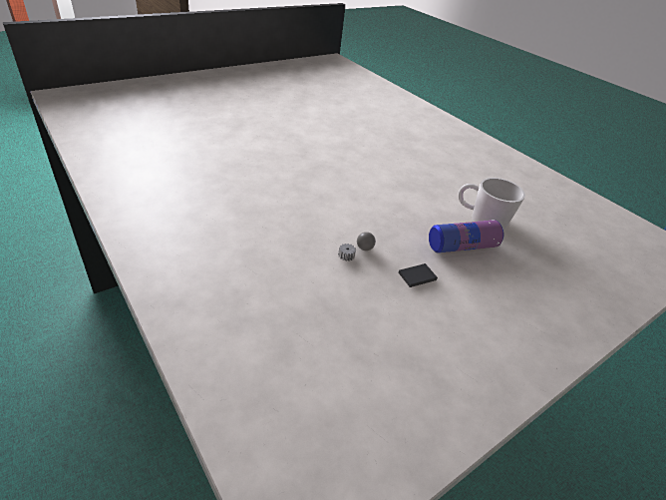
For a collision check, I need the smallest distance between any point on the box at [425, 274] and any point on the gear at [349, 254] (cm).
8.3 cm.
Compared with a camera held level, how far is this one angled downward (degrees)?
40°.
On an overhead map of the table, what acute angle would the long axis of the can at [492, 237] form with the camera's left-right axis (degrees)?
15°.
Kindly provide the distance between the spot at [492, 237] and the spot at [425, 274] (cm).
16.2 cm.
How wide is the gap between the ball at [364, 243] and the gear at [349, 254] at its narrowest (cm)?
1.0 cm.
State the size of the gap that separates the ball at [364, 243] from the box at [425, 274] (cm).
6.6 cm.
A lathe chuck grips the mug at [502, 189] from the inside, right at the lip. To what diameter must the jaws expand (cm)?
8.0 cm.
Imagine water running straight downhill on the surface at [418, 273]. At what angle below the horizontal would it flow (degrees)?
0°.
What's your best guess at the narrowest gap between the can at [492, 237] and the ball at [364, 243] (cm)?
11.0 cm.
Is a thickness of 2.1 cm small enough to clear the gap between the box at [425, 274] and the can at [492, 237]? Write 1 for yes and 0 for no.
1
